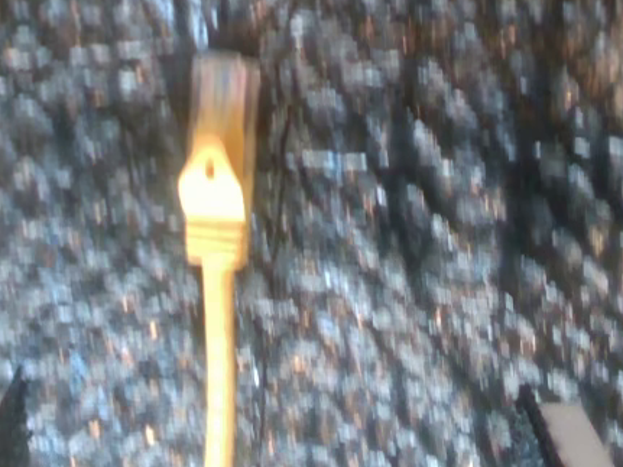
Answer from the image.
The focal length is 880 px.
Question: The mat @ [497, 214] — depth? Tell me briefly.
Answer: The mat @ [497, 214] has a depth from the camera of 17.4 cm.

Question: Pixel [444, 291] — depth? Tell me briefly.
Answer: Pixel [444, 291] has a depth from the camera of 18.1 cm.

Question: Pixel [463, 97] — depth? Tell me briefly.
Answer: Pixel [463, 97] has a depth from the camera of 16.4 cm.

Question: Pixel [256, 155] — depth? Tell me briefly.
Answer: Pixel [256, 155] has a depth from the camera of 16.7 cm.

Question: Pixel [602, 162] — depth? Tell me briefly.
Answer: Pixel [602, 162] has a depth from the camera of 17.0 cm.

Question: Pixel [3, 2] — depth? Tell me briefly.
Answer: Pixel [3, 2] has a depth from the camera of 15.2 cm.

